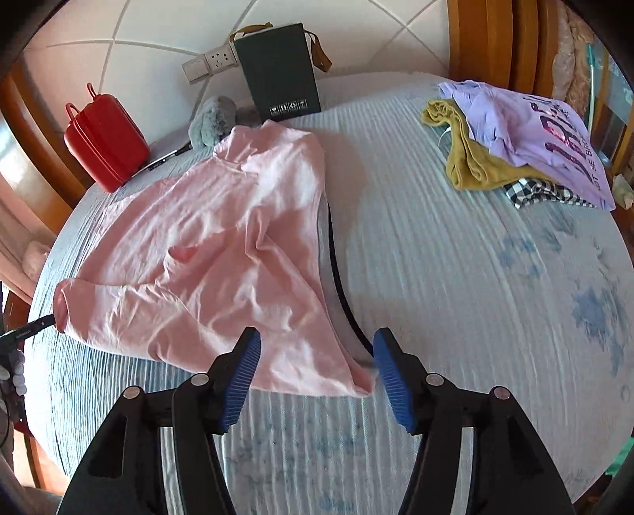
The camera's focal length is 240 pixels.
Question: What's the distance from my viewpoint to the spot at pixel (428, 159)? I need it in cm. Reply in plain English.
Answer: 26.4 centimeters, roughly.

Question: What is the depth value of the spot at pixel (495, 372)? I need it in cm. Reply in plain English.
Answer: Around 13.4 centimeters.

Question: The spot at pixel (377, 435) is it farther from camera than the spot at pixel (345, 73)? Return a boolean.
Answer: False

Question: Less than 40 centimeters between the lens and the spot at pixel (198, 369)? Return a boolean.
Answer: True

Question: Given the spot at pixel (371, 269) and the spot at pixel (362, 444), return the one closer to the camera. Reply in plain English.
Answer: The spot at pixel (362, 444) sits closer.

